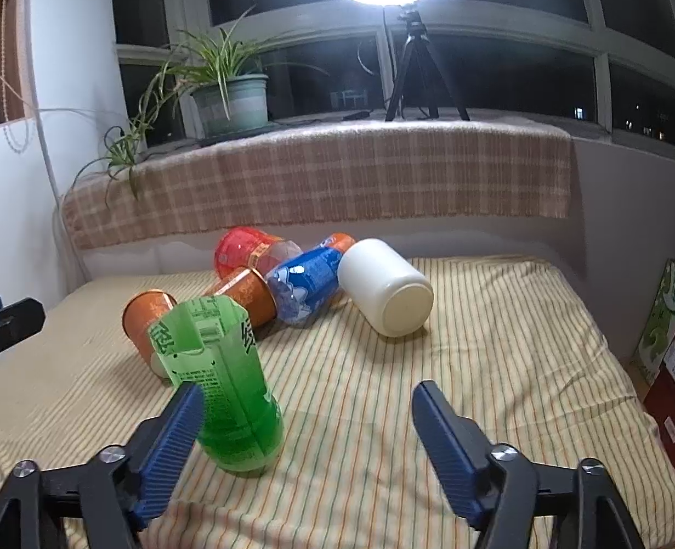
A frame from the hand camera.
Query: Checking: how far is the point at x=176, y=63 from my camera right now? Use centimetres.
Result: 95.1 cm
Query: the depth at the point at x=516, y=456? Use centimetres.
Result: 6.7 cm
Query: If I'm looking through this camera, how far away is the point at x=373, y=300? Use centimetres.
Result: 31.1 cm
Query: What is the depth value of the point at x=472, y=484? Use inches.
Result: 2.5 in
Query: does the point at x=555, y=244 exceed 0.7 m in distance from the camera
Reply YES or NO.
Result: NO
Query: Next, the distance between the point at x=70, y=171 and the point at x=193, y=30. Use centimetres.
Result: 80.1 cm
